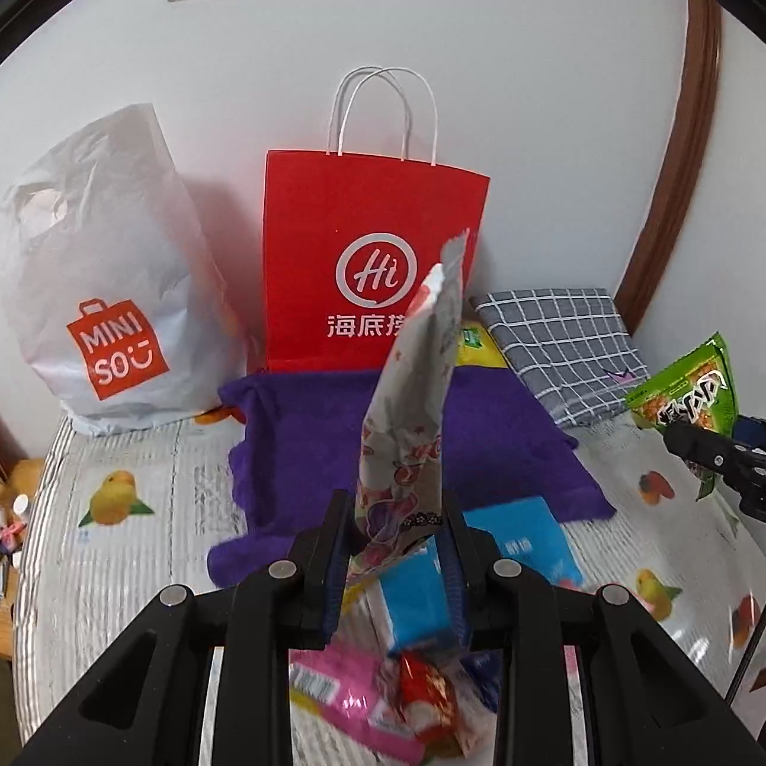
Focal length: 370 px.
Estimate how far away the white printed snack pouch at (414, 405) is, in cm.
8.3
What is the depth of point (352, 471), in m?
0.347
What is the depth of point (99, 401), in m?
0.282
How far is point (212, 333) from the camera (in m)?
0.322
